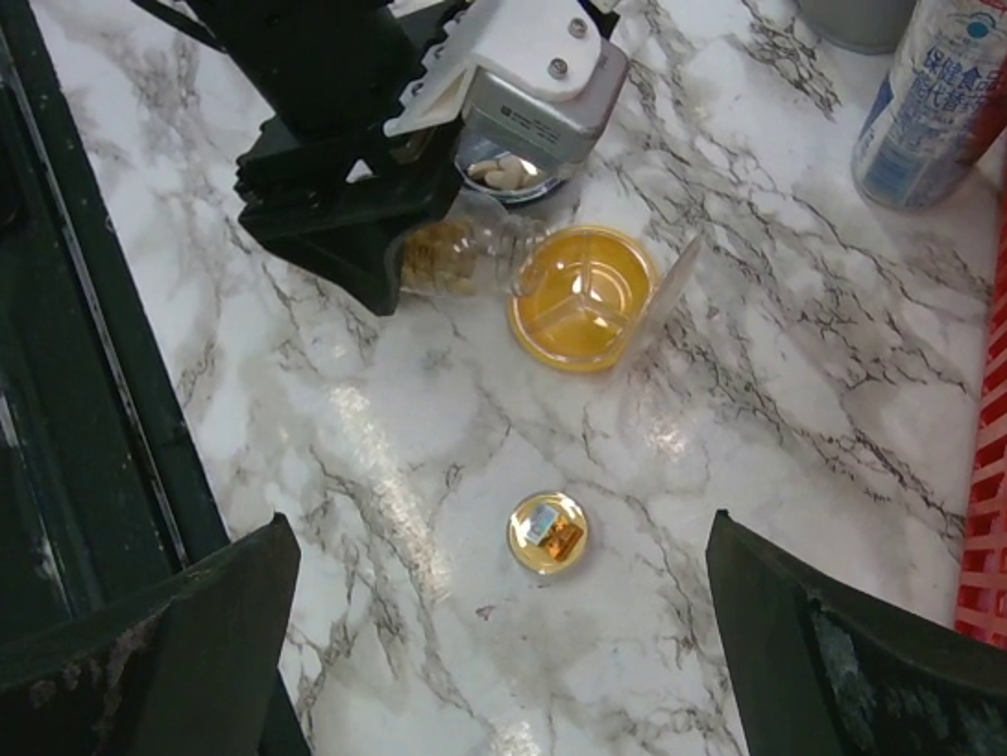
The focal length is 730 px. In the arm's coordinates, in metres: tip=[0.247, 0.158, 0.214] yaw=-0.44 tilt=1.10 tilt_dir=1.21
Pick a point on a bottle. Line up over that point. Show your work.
Bottle: pixel (970, 60)
Spot straight below the gripper: (588, 580)
Offset right in the picture ≈ 0.150 m
Offset up in the picture ≈ 0.172 m
Picture right, in the arm's axes = (cos(yaw), sin(yaw)) = (cos(-0.44), sin(-0.44)) = (0.905, -0.426)
Picture up, in the arm's axes = (-sin(yaw), cos(yaw)) = (0.426, 0.905)
Move = offset right × picture right + offset up × picture up = 0.150 × (0.905, -0.426) + 0.172 × (0.426, 0.905) = (0.209, 0.092) m
Goal = tip + move = (0.247, 0.158) + (0.209, 0.092) = (0.456, 0.250) m
Length of the move = √(0.209² + 0.092²) = 0.228 m
Lined up to begin with (within 0.02 m)? 0.228 ≥ 0.02, so no
